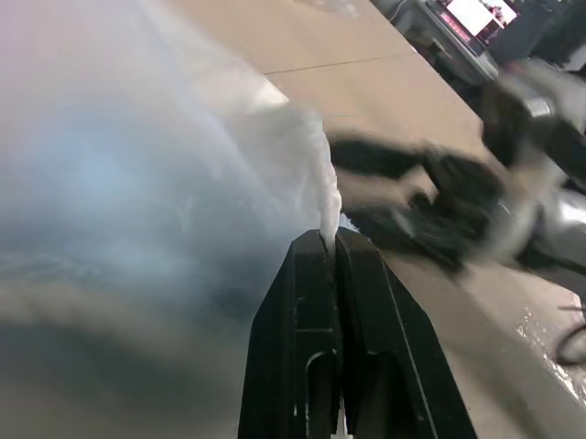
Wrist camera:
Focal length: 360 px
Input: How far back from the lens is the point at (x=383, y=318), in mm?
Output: 62 mm
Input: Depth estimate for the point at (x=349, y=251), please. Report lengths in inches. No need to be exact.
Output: 3 in
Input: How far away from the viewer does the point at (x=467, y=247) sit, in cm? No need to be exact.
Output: 21 cm
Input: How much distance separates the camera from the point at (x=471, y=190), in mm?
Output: 199 mm
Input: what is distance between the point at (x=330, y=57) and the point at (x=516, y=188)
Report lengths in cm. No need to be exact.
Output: 26 cm
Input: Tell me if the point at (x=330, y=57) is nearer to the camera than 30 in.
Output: Yes
